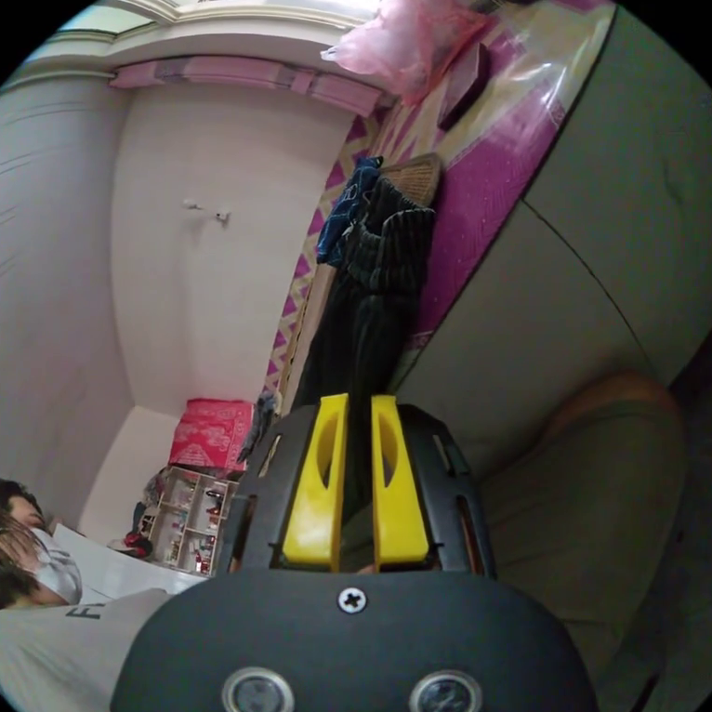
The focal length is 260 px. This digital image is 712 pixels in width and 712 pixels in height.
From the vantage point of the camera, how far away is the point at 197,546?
8.252ft

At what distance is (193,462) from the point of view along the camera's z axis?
119.32 inches

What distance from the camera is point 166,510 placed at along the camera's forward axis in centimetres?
264.8

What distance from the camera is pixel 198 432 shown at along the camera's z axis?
10.966 feet

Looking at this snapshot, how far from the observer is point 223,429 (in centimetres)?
348.9
